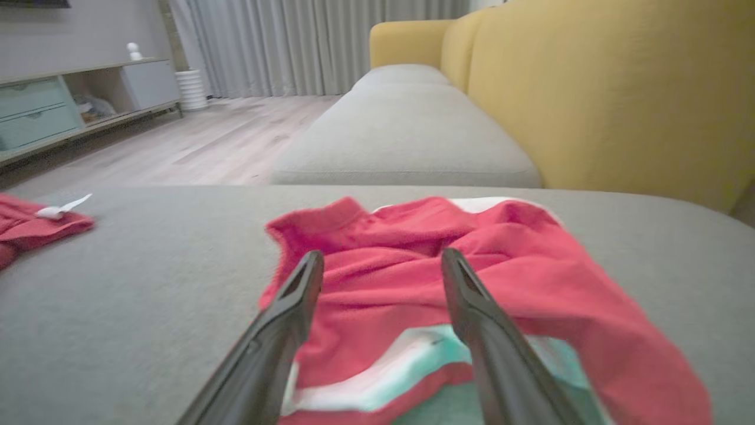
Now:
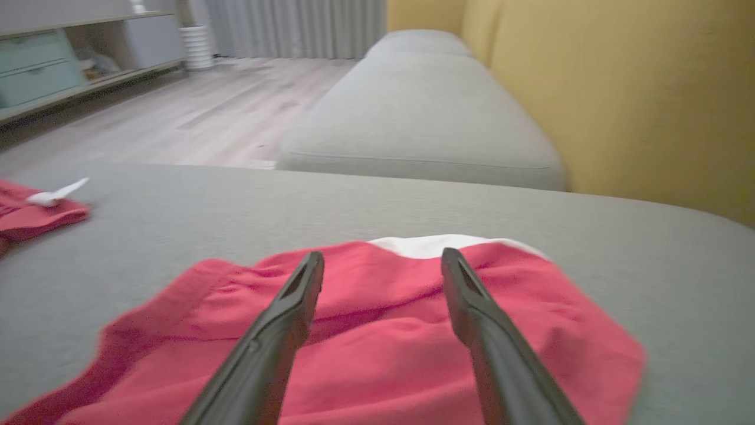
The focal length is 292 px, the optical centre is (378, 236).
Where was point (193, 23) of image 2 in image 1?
[187, 68]
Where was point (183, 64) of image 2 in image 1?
[178, 105]
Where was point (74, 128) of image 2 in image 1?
[70, 168]
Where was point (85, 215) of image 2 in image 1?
[90, 225]
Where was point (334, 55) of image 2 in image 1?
[323, 92]
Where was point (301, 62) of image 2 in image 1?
[292, 99]
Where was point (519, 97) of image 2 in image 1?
[494, 116]
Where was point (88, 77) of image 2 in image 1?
[86, 119]
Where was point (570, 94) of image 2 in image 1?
[537, 108]
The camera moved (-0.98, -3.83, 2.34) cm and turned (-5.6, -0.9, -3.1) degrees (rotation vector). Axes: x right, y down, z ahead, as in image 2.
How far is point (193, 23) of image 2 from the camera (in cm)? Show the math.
Same point in image 1: (187, 68)
Lens distortion: small
Without the rotation = (187, 68) rotated by (5.6, 0.9, 3.1) degrees = (192, 19)
Parallax in y = 19 − 23 = -4 px, too small to triangulate
Depth ≈ 260.0 cm
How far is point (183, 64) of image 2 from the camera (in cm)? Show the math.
Same point in image 1: (178, 105)
Lens distortion: small
Without the rotation = (178, 105) rotated by (5.6, 0.9, 3.1) degrees = (183, 59)
Parallax in y = 59 − 64 = -5 px, too small to triangulate
Depth ≈ 250.1 cm
